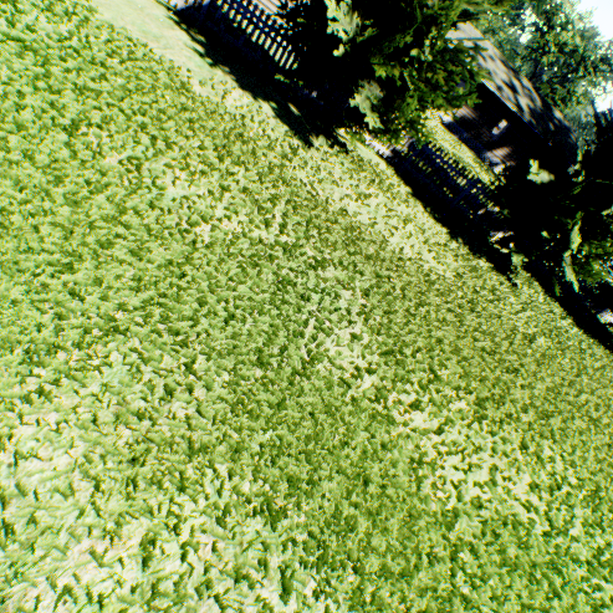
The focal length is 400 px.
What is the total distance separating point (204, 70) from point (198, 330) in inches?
295

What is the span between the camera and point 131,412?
307 centimetres

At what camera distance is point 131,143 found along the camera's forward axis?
5398 millimetres

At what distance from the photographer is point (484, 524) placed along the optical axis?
4624 millimetres

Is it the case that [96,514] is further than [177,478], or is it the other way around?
[177,478]

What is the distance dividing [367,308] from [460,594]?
3.69 metres

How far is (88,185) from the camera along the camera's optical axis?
433 cm

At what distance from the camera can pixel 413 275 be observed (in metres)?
8.31

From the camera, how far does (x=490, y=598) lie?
13.1 feet

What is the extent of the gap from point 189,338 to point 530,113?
127 ft

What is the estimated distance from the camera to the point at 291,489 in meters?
3.46

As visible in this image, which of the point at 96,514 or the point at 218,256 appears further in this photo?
the point at 218,256

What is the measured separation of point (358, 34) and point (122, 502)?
365 inches

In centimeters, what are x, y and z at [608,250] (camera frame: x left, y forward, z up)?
(-881, 1169, 164)

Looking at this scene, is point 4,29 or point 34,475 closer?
point 34,475

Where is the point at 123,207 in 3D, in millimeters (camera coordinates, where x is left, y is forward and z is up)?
(2046, 4430, 1114)

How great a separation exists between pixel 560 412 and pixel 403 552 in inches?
244

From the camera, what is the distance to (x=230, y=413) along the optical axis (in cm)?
362

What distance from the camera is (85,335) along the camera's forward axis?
10.5 feet

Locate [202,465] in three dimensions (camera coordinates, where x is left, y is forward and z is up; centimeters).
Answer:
(82, 312, -125)

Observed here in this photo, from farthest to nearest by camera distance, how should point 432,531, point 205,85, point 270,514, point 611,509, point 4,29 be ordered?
point 205,85 > point 611,509 > point 4,29 > point 432,531 > point 270,514

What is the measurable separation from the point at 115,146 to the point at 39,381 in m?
3.47

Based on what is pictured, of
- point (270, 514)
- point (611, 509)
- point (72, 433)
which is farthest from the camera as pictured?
point (611, 509)
